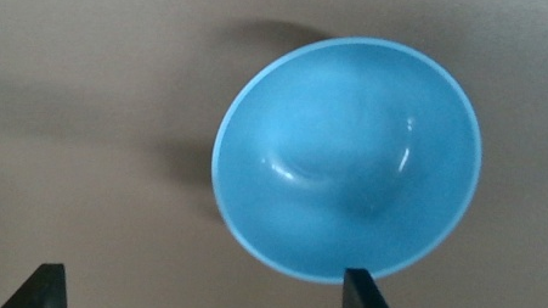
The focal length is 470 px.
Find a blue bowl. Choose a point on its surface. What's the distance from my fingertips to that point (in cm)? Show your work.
Where the fingertips would meet: pixel (205, 293), depth ≈ 16.4 cm
Blue bowl: pixel (348, 152), depth ≈ 28.9 cm
Forward = object depth − fingertip depth = 28.9 − 16.4 = 12.5 cm
Right of the fingertips ≈ 8.0 cm
Down from the fingertips ≈ -3.9 cm
Total distance = √(forward² + right² + down²) = √(12.5² + 8.0² + (-3.9)²) = 15.3 cm
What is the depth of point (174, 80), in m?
0.282
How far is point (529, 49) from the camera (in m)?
0.271
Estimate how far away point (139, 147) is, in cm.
29.5
